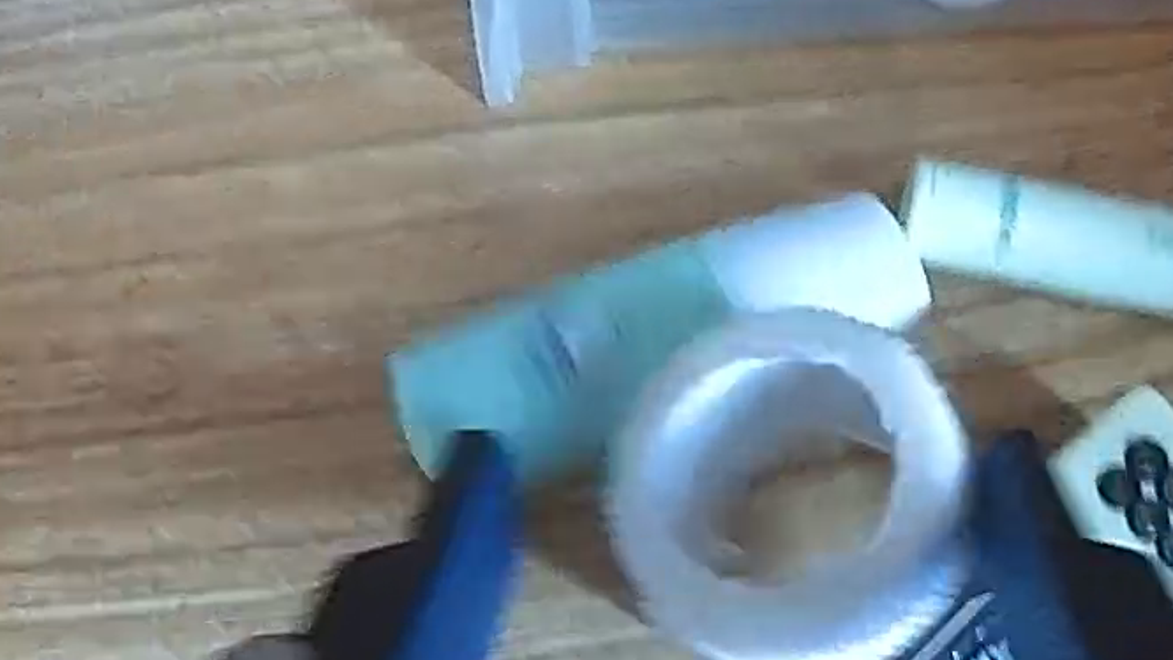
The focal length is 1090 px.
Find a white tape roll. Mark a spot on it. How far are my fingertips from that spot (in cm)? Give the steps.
Where the fingertips would meet: pixel (747, 467), depth ≈ 13.1 cm
White tape roll: pixel (773, 383), depth ≈ 12.3 cm
Forward = object depth - fingertip depth = 12.3 - 13.1 = -0.8 cm
Right of the fingertips ≈ 0.3 cm
Down from the fingertips ≈ -1.2 cm
Total distance = √(forward² + right² + down²) = √((-0.8)² + 0.3² + (-1.2)²) = 1.5 cm
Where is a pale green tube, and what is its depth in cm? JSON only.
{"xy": [979, 225], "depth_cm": 15.0}
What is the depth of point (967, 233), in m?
0.15
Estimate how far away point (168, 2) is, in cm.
18.0
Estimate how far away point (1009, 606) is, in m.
0.10
